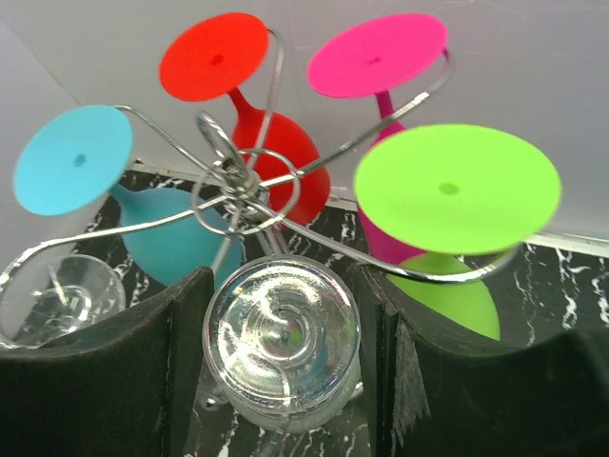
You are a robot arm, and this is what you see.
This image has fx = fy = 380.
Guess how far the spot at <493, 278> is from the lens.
46.5cm
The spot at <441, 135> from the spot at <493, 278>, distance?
36.3cm
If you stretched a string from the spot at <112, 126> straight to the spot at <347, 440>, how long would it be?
38.1cm
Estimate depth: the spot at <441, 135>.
16.3cm
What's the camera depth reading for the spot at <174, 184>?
65.3cm
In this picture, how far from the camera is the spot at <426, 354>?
6.9cm
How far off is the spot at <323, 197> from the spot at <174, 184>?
40.8cm
